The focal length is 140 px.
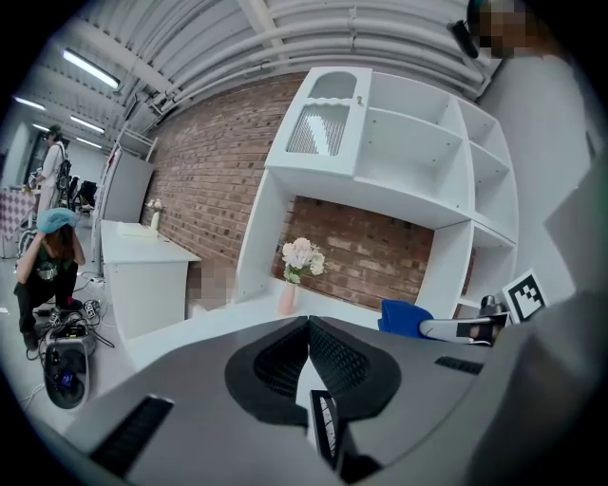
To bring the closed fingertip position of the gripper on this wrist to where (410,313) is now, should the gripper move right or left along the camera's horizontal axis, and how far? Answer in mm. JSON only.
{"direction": "right", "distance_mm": 161}

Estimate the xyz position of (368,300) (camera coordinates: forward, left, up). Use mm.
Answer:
(647, -299, -274)

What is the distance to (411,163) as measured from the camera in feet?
1.817

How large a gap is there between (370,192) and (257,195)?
0.373 meters

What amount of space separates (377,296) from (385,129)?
0.747m

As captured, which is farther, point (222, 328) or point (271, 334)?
point (222, 328)

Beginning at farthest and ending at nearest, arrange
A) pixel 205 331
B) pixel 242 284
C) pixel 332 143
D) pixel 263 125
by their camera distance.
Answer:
pixel 263 125 > pixel 242 284 > pixel 332 143 > pixel 205 331

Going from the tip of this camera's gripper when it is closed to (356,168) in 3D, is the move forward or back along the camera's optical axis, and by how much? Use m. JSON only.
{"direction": "forward", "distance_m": 0.277}

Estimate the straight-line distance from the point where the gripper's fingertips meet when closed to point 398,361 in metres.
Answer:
0.071

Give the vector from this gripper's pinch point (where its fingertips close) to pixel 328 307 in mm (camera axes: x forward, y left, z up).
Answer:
(499, -88, -227)

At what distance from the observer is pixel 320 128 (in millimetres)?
418

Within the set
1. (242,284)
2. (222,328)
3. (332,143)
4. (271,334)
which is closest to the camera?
(271,334)

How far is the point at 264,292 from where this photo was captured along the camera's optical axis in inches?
25.80

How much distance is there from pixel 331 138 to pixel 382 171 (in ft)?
1.087

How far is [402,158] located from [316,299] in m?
0.788

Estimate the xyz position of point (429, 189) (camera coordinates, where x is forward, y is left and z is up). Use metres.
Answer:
(0.532, -0.579, 0.260)

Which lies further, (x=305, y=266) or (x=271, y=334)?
(x=305, y=266)

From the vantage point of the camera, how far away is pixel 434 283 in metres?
0.429

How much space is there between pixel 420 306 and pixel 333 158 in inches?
25.36

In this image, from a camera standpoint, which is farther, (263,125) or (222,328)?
(263,125)

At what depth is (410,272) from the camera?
60.5 cm

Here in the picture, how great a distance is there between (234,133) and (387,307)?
142.7cm

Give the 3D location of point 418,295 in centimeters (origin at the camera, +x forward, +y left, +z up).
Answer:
(51.4, -48.4, -22.3)

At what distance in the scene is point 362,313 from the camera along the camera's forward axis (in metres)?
0.574

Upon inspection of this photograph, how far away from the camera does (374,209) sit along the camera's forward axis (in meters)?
0.562

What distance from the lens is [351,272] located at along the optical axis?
67.4 centimetres

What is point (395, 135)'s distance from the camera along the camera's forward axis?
457mm
